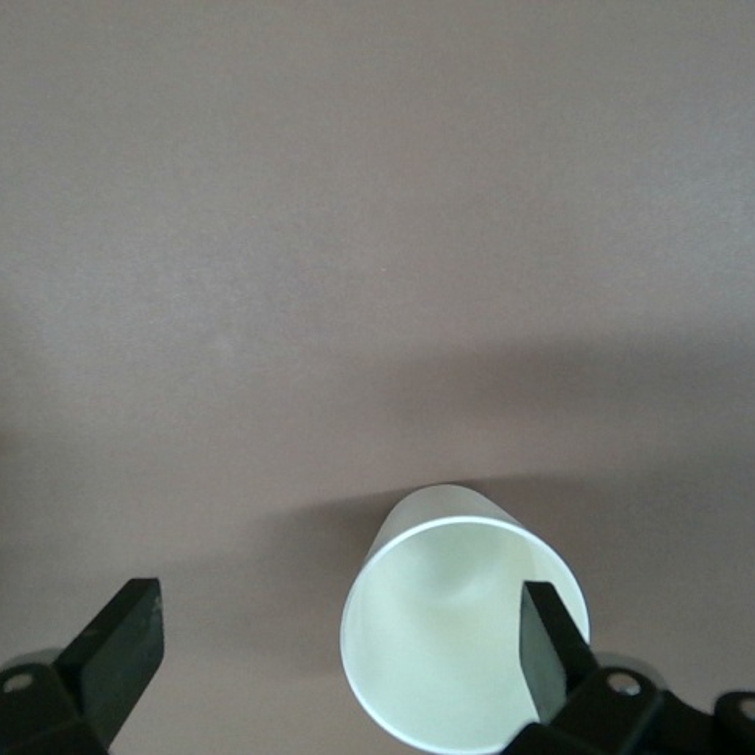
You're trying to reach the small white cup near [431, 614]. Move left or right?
right
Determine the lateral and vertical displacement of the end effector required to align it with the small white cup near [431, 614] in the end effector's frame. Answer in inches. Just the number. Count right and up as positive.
(1.3, -1.6)
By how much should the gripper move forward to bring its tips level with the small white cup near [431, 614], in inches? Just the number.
3.4
